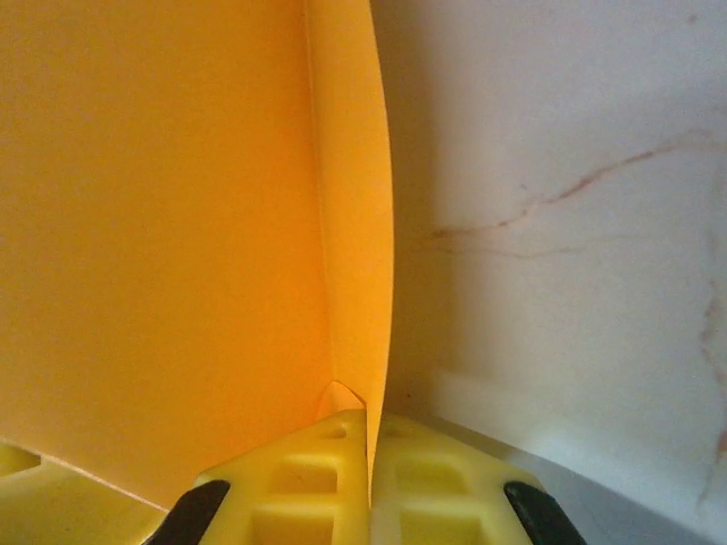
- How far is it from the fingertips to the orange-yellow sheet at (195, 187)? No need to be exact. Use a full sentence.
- The orange-yellow sheet at (195, 187) lies roughly 6 centimeters from the fingertips.
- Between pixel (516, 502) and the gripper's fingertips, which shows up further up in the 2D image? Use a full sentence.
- In the 2D image, the gripper's fingertips appear further up.
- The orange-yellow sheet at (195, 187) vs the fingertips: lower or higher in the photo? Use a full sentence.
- In the photo, the orange-yellow sheet at (195, 187) appears higher than the fingertips.
